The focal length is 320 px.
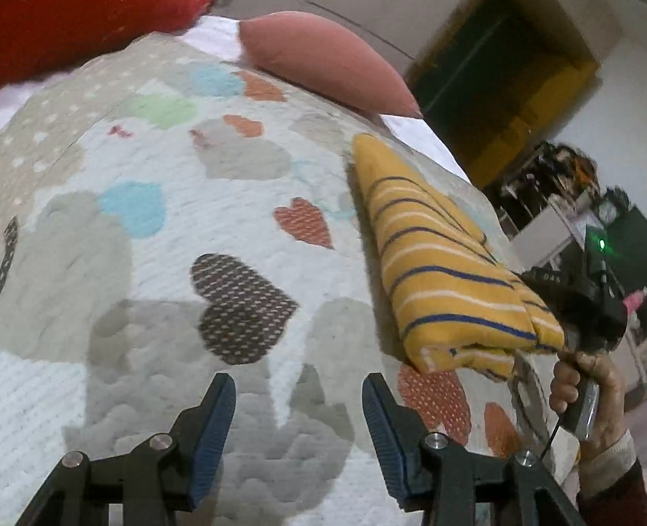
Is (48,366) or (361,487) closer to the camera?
(48,366)

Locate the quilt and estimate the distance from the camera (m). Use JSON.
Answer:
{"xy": [150, 323], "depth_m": 0.149}

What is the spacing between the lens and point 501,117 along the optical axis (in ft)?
7.498

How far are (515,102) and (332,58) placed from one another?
257.9 centimetres

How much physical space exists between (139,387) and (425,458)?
12.9 cm

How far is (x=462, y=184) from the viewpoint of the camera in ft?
2.338

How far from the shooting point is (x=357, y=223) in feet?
1.083

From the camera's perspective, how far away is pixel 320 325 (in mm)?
215

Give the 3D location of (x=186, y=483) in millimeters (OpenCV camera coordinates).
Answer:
(-32, 52, 56)

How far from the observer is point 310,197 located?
317 millimetres

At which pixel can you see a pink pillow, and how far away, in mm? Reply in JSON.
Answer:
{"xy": [324, 62], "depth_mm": 530}

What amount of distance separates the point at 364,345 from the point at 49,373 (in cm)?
20.3

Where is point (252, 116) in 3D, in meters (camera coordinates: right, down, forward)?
(-0.089, -0.195, 0.377)

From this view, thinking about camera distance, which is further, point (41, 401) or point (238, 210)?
point (238, 210)

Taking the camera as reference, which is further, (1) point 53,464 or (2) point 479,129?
(2) point 479,129

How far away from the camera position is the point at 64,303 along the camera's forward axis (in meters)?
0.124

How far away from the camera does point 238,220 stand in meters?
0.241

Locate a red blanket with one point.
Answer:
[22,11]

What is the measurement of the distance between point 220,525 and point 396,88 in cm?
72.1

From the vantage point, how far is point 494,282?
0.246 m
